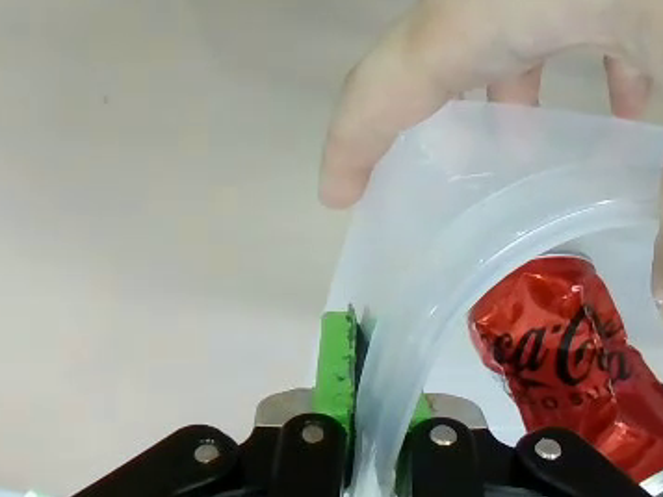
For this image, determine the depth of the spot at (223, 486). 10.3 cm.
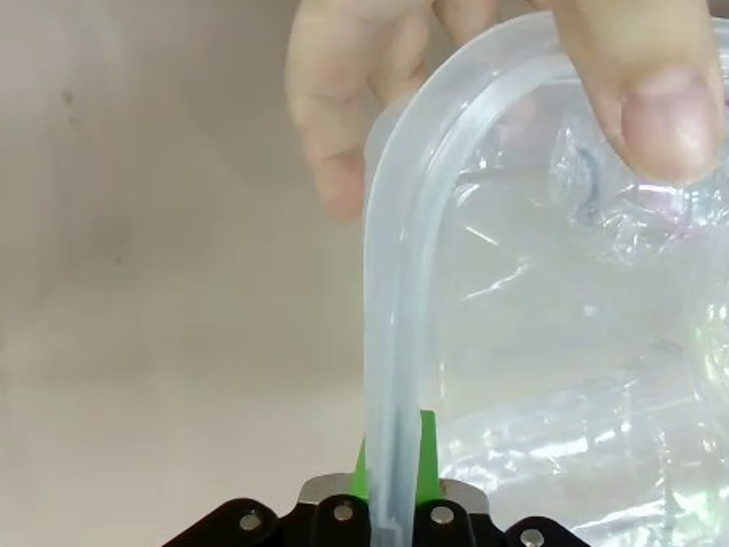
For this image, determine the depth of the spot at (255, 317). 33.1 cm.
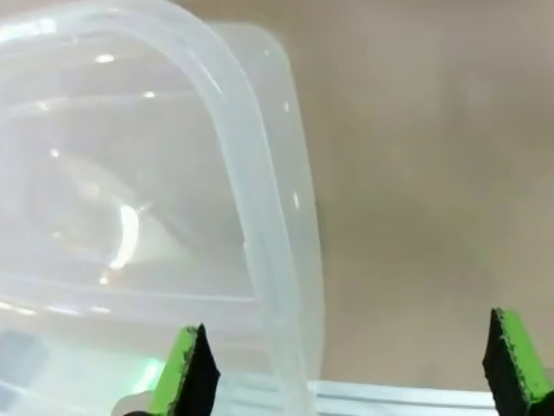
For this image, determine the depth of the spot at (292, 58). 19.4 cm.
